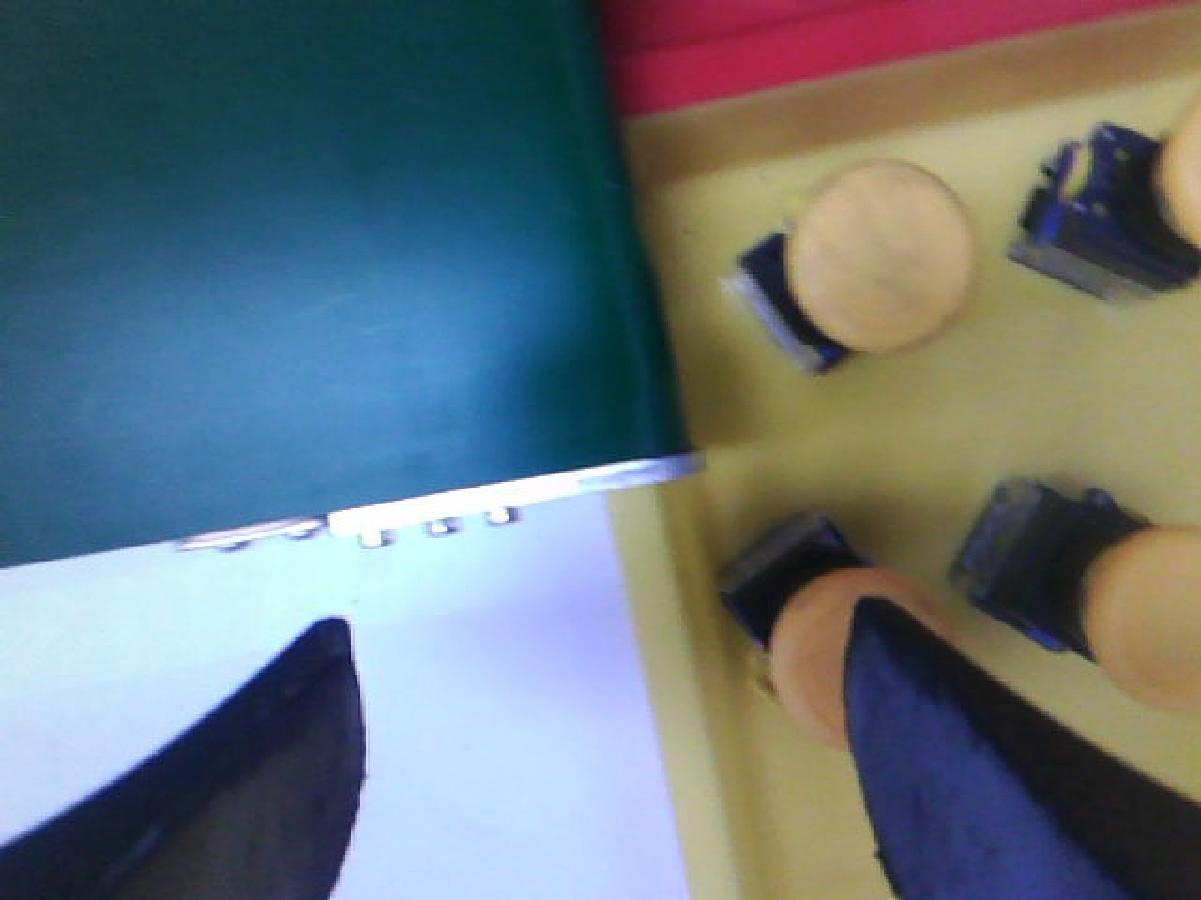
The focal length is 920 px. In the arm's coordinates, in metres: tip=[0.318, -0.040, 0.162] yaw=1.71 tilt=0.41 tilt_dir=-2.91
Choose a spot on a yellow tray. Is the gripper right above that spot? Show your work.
Yellow tray: pixel (1053, 383)
Where the gripper would land: (629, 571)
Gap right in the picture: about 0.125 m
Gap up in the picture: about 0.047 m
Picture right, in the arm's axes = (cos(yaw), sin(yaw)) = (cos(1.71), sin(1.71)) = (-0.139, 0.990)
Picture up, in the arm's axes = (-sin(yaw), cos(yaw)) = (-0.990, -0.139)
Move = gap right * picture right + gap up * picture up = 0.125 * (-0.139, 0.990) + 0.047 * (-0.990, -0.139) = (-0.064, 0.117) m
New position = tip + move = (0.318, -0.040) + (-0.064, 0.117) = (0.254, 0.077) m
Distance to move = sqrt((-0.064)^2 + 0.117^2) = 0.133 m
Lined up (within 0.02 m)? 0.133 >= 0.02, so no
